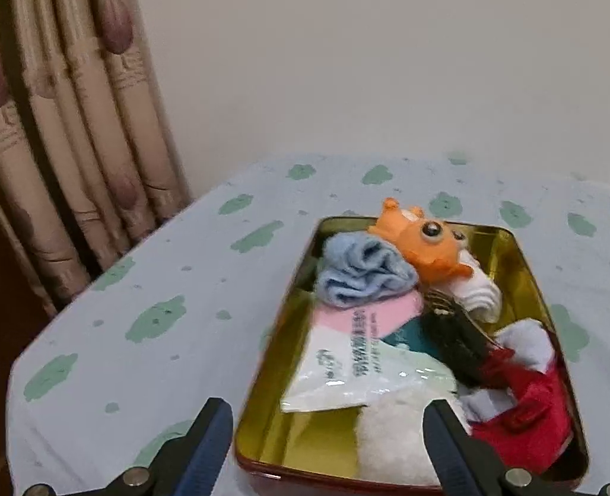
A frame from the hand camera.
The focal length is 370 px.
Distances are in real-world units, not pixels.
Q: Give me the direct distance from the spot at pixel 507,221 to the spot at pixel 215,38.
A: 61.4cm
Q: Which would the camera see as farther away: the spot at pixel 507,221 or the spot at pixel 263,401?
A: The spot at pixel 507,221
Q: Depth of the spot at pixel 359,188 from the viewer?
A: 52.1cm
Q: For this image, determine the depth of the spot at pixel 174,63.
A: 68.8cm
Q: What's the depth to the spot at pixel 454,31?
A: 45.4cm
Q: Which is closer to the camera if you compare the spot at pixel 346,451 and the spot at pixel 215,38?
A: The spot at pixel 346,451
